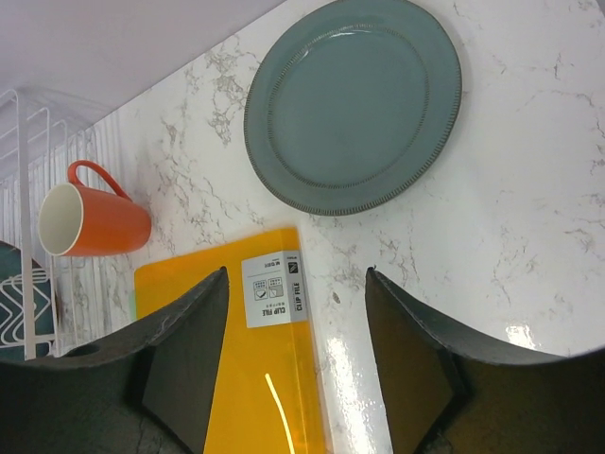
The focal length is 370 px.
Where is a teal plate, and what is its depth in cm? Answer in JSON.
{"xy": [354, 101], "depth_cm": 36.4}
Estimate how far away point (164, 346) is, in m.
0.08
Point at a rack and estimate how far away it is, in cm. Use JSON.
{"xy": [41, 144], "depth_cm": 57.6}
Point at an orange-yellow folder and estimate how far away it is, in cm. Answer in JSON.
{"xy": [263, 357], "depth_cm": 36.8}
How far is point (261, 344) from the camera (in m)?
0.37
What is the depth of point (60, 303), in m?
0.55
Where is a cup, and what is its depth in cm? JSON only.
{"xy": [85, 221], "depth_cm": 38.9}
